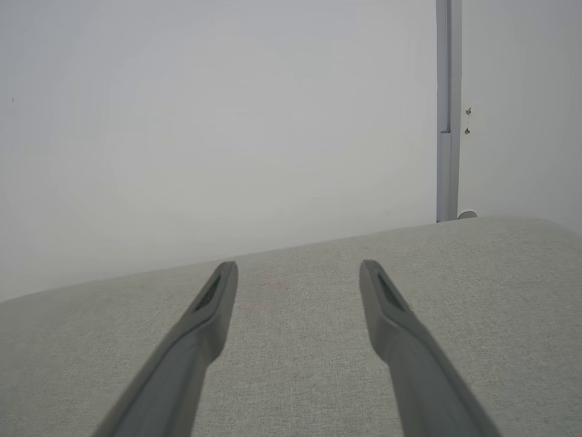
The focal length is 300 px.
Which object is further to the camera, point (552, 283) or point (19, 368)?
point (19, 368)

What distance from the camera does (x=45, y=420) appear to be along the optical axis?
0.955ft

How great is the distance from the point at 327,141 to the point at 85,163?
0.485m

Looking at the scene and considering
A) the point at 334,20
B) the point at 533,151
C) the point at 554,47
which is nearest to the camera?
the point at 334,20

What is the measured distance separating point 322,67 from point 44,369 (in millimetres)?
595

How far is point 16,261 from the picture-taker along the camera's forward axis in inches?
27.87

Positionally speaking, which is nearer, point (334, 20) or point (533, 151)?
point (334, 20)

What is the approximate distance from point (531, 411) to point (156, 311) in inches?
16.07

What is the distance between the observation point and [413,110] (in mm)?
557

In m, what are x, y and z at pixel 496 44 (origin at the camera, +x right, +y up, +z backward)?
(0.393, 0.332, -0.561)

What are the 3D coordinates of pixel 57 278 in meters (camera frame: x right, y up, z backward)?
(-0.566, -0.147, -0.724)

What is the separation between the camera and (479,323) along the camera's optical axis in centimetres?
28.8

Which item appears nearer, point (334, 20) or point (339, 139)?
point (334, 20)

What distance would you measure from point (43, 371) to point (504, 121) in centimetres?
88.0

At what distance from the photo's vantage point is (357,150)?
58.9 centimetres

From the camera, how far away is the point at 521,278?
0.331 m

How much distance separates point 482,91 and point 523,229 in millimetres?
325

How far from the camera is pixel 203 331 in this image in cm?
8.4

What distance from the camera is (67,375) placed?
33.8 centimetres

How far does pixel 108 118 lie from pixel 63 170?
6.14 inches

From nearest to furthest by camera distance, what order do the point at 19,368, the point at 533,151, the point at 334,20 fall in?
the point at 19,368
the point at 334,20
the point at 533,151

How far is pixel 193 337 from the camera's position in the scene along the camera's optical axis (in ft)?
0.267

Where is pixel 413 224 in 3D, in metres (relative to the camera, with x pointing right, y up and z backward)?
(0.265, -0.013, -0.650)
